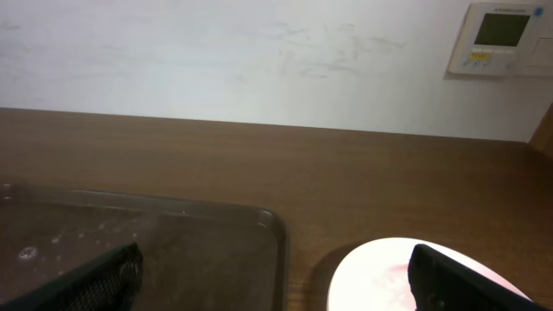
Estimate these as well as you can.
**My fingers vs the dark brown rectangular tray at x=213, y=245: how far apart, left to right? Report lengths in cm.**
Left by 6.9 centimeters

**How far in front of the end effector tip, along its axis, is the dark brown rectangular tray at x=213, y=245? Report lengths in cm.**
17.2 centimeters

**How far do I need to slide sideways to line up with the round pale sauce-streaked plate at x=369, y=283? Report lengths in cm.**
Right by 9.4 centimeters

**How far past the fingertips, in the pointing direction, is the round pale sauce-streaked plate at x=369, y=283? Report lengths in cm.**
12.8 centimeters

**Need the vertical delta between the gripper's pointing axis and the round pale sauce-streaked plate at x=369, y=283 in gripper coordinates. Report lengths in cm.**
Down by 16.1 centimeters

